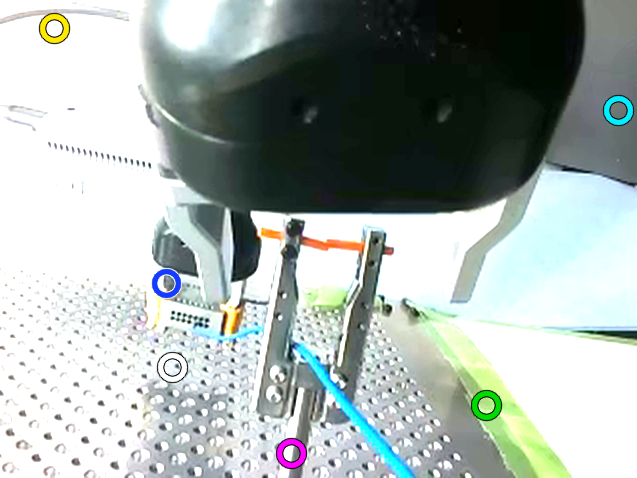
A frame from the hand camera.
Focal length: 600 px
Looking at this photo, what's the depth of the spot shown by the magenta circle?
194 mm.
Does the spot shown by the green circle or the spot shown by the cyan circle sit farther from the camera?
The spot shown by the cyan circle.
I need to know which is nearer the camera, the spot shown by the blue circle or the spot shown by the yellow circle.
The spot shown by the blue circle.
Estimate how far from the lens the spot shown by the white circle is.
428 mm.
